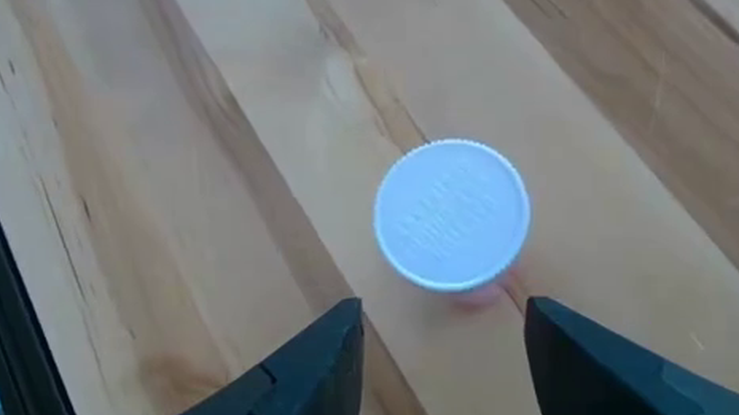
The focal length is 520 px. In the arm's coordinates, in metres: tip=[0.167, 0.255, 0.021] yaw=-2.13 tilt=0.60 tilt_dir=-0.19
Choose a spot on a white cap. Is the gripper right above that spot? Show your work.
White cap: pixel (451, 221)
Going straight down, the gripper lands at: (474, 322)
Error right in the image ≈ 0.003 m
Error up in the image ≈ 0.016 m
Image right, in the arm's axes = (cos(yaw), sin(yaw)) = (cos(-2.13), sin(-2.13)) = (-0.531, -0.848)
Image up, in the arm's axes = (-sin(yaw), cos(yaw)) = (0.848, -0.531)
Move = error right * image right + error up * image up = 0.003 * (-0.531, -0.848) + 0.016 * (0.848, -0.531) = (0.012, -0.011) m
Goal = tip + move = (0.167, 0.255) + (0.012, -0.011) = (0.179, 0.244) m
Length of the move = sqrt(0.012^2 + (-0.011)^2) = 0.016 m
Lined up (within 0.02 m)? 0.016 < 0.02, so yes
